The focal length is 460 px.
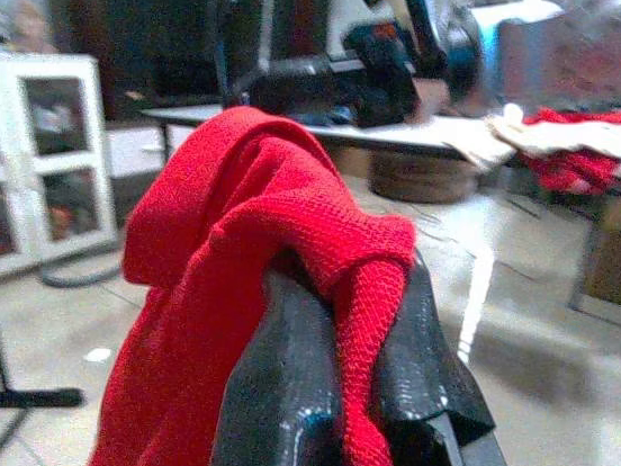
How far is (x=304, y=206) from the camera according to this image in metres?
0.08

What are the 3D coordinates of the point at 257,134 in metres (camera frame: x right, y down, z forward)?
(-0.015, -0.027, 0.125)

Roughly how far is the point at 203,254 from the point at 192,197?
2.6 cm

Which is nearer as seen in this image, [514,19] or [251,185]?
[251,185]

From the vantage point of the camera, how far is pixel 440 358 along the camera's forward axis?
0.203 ft

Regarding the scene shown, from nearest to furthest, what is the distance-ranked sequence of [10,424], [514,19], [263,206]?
[263,206], [514,19], [10,424]

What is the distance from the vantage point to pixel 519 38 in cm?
29.4

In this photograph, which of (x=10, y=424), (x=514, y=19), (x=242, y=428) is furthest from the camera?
(x=10, y=424)

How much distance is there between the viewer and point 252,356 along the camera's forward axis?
0.207 feet

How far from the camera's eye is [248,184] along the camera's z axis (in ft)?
0.37

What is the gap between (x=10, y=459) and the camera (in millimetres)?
928

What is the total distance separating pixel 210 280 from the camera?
10.6 centimetres

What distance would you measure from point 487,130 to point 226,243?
1.04 meters

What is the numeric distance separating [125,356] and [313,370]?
0.13 m

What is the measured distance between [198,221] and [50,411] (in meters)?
1.13

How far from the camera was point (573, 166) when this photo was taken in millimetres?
877

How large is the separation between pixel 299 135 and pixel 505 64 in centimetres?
22.5

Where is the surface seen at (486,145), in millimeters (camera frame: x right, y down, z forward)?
(377, -187, 986)

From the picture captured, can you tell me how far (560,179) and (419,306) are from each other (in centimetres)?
95.6

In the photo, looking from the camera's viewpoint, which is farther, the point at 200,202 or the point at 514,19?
the point at 514,19

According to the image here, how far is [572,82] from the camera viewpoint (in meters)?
0.29

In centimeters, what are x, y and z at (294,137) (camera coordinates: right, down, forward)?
(-0.5, -2.8, 13.7)
